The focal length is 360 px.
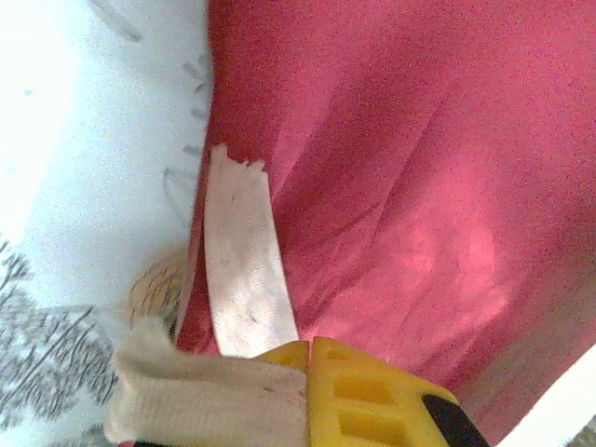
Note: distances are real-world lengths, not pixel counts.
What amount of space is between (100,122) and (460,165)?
11.7 centimetres

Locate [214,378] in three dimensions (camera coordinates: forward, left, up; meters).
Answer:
(0.071, 0.017, -0.030)

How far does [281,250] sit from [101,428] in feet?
0.29

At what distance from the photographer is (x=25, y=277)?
9.1cm

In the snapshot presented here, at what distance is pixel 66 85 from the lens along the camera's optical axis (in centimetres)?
7.6

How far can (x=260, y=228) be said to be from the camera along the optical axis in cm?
10.7

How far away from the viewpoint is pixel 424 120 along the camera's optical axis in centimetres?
11.8

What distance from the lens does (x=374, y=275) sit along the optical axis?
0.14 meters

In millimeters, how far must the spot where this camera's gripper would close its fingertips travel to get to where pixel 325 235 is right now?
43

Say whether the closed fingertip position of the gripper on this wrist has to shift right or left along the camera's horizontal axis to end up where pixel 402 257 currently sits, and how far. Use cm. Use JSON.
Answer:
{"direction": "right", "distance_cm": 3.8}

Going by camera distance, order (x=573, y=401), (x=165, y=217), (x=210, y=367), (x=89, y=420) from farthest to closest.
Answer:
(x=573, y=401) > (x=89, y=420) > (x=165, y=217) > (x=210, y=367)

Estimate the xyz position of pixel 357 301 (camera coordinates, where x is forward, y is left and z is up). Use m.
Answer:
(0.144, -0.022, -0.031)

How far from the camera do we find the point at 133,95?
0.270 ft

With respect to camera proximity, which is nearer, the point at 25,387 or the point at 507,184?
the point at 25,387

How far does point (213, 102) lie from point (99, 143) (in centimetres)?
2.9

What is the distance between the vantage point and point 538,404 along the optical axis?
1.131 ft

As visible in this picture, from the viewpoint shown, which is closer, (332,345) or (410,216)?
(332,345)

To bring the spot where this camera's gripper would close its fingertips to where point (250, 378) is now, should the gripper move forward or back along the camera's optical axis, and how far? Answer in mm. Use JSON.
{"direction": "back", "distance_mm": 21}

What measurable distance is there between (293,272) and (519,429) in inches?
14.49

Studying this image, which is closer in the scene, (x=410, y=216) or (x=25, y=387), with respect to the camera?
(x=25, y=387)

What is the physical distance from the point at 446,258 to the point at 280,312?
7.9cm

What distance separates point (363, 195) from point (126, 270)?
0.08 metres

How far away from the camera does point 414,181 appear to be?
0.13 meters

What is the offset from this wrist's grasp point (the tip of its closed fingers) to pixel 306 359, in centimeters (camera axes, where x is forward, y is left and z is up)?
(-1.5, 0.1, 0.5)

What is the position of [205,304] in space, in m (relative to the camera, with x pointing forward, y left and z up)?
(0.114, 0.030, -0.025)

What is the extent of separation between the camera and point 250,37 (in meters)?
0.09

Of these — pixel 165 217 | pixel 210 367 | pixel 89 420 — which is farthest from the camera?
pixel 89 420
